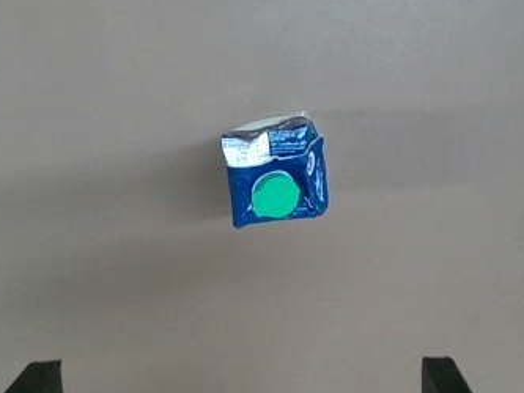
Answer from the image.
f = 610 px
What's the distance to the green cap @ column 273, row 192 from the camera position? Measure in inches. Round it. Roughly 17 in.
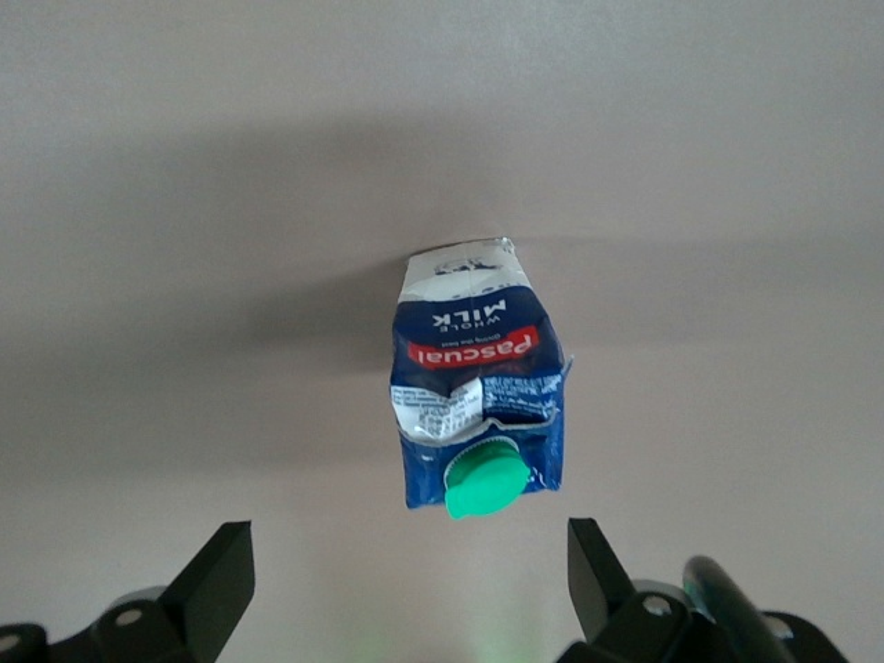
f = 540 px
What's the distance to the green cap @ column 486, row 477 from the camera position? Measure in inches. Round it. Roughly 8 in.
